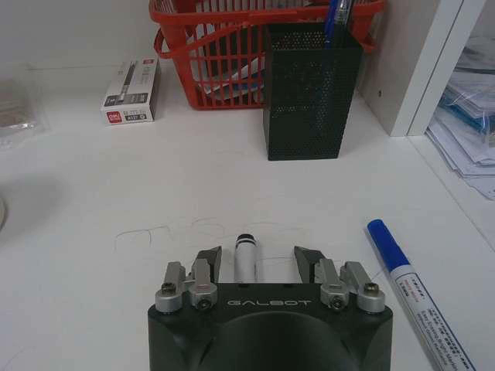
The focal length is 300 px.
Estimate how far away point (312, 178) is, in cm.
28.9
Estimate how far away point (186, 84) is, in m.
0.35
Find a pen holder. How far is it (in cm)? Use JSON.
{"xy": [311, 88], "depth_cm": 25.4}
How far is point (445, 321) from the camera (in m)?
0.18
